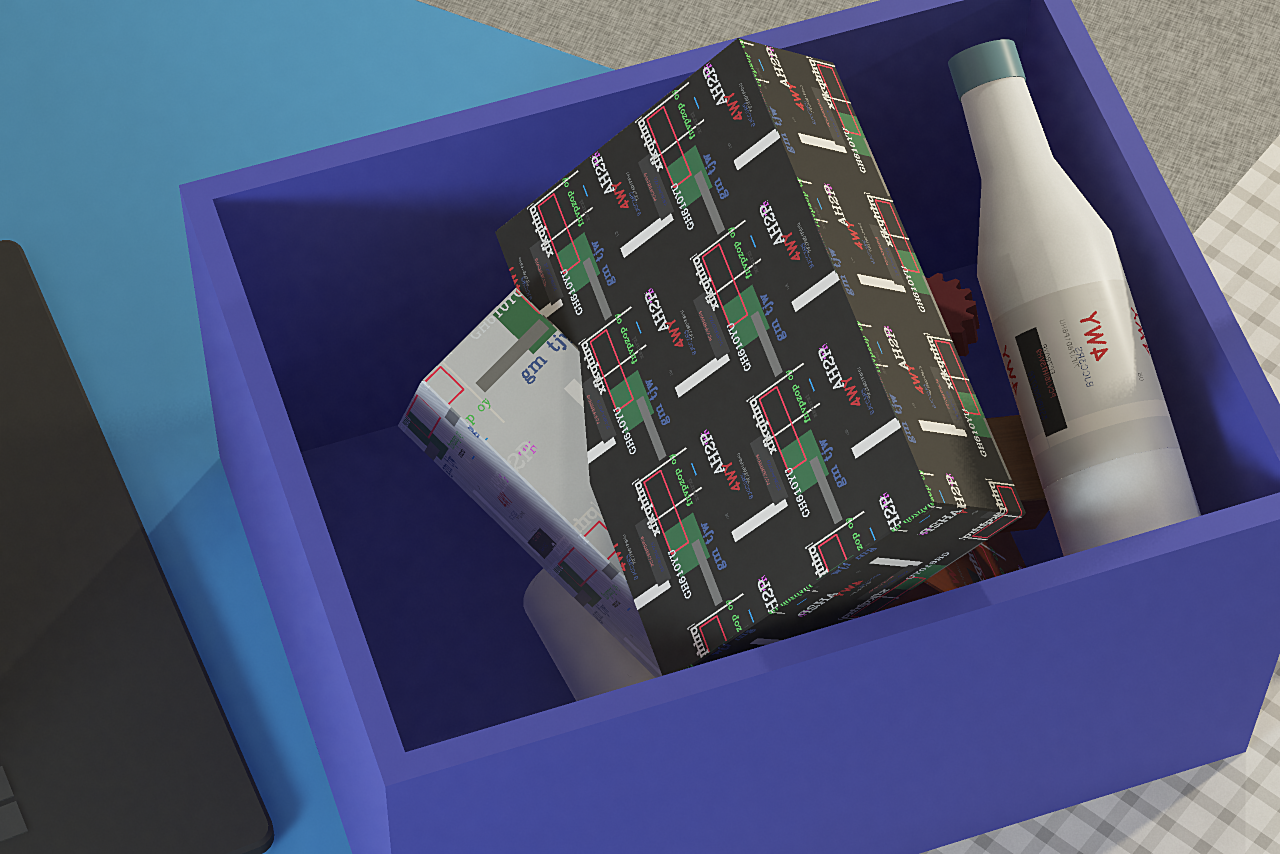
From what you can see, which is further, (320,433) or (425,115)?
(425,115)

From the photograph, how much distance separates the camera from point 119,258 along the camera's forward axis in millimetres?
1809

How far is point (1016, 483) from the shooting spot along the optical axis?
1.570 meters

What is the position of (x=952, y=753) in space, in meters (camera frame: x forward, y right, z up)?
(1.566, 0.133, -0.139)

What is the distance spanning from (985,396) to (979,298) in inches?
2.24

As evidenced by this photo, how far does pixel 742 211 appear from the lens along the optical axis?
147.9 centimetres

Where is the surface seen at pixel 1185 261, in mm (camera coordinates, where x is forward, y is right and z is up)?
(1550, 230, 70)

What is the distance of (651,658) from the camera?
158.6 centimetres

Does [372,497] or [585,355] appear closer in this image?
[585,355]

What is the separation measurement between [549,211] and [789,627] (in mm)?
210

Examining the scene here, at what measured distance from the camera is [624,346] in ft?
4.967

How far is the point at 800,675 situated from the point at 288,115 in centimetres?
53.5

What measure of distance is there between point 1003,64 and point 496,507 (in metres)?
0.289

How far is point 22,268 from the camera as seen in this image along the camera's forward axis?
179.0 centimetres

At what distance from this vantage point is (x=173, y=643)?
5.515ft

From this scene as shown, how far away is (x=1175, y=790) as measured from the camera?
5.456 ft

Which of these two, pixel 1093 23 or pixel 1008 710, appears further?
pixel 1093 23

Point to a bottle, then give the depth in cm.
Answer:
(1066, 324), 153.5 cm
